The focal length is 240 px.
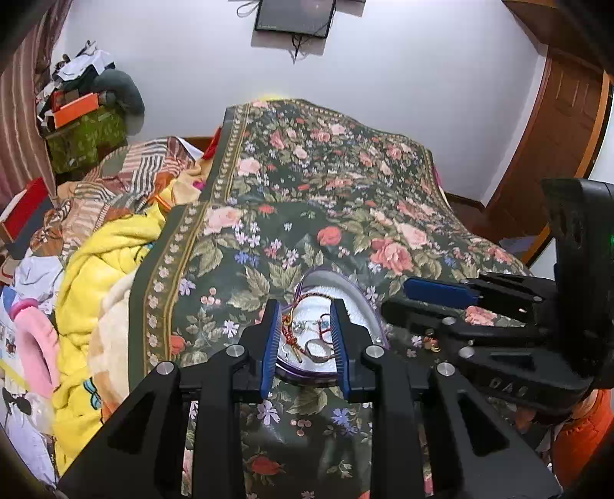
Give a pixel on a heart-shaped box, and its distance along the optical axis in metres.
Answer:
(347, 286), 0.208 metres

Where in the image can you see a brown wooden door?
(556, 127)

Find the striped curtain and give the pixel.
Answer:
(19,114)

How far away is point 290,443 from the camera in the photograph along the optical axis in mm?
124

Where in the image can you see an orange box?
(75, 109)

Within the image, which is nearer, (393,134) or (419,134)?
(393,134)

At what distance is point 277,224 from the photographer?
10.82 inches

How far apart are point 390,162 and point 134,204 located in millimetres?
782

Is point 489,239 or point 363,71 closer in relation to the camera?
point 363,71

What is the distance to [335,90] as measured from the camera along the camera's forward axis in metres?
1.184

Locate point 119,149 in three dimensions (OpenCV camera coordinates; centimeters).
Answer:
(-79.0, -41.1, 69.1)

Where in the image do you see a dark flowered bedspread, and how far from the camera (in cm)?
[326,172], 54.3 cm

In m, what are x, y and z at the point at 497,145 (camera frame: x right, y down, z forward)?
(1.689, -0.907, 1.438)

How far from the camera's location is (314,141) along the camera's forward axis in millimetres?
626

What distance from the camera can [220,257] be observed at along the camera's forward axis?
22.7 centimetres

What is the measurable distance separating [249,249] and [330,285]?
0.096 m

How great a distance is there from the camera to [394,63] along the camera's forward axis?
1041 millimetres

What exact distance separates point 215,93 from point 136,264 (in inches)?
50.35

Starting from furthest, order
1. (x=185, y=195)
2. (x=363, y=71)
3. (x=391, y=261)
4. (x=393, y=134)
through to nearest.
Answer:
(x=363, y=71), (x=393, y=134), (x=185, y=195), (x=391, y=261)

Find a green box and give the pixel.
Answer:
(86, 139)

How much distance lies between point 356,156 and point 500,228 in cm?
191.1

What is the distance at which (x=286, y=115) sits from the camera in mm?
596

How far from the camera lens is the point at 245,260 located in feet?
0.767
